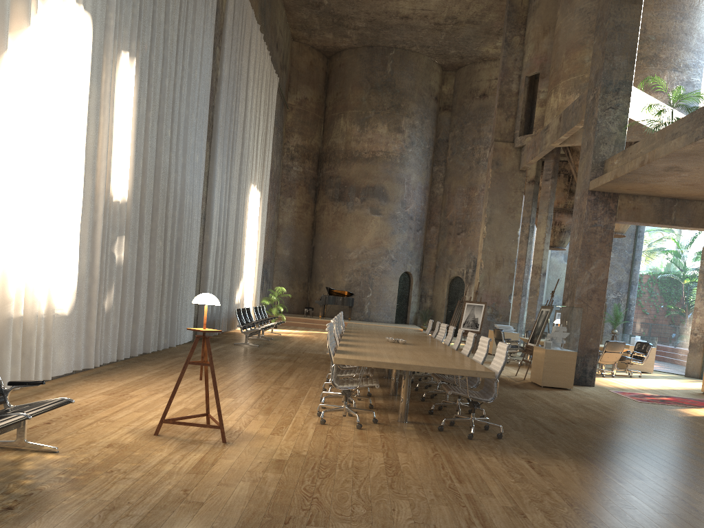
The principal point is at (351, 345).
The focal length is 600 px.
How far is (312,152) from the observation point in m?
26.2

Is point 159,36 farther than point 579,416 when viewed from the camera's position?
Yes

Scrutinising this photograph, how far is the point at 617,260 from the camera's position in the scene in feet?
60.1

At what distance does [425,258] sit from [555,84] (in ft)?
38.7

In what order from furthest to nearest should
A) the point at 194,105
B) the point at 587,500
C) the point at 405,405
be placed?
1. the point at 194,105
2. the point at 405,405
3. the point at 587,500

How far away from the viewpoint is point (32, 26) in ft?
19.9

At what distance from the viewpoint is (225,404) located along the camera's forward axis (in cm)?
696

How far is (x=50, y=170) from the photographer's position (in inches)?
264

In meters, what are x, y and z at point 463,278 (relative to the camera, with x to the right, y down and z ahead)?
(4.77, -2.86, 25.78)

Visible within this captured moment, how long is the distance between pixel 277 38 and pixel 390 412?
721 inches

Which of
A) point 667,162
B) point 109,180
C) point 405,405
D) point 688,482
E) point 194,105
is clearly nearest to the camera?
point 688,482

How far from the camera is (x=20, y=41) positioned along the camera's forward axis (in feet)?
19.3

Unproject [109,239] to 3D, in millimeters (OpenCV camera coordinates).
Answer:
(-3347, -1465, 8344)

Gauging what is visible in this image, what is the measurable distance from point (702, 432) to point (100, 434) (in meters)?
7.44

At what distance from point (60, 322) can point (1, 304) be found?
4.04 feet

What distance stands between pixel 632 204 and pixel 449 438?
809 centimetres

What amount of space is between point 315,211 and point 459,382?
21.3m

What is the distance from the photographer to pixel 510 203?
1872 cm

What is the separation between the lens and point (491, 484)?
478 cm

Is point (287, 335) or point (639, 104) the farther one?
point (287, 335)

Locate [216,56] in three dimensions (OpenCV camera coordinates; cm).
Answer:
(-305, -649, 1357)

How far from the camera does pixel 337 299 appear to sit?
78.9 feet

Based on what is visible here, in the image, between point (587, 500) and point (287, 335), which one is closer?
point (587, 500)
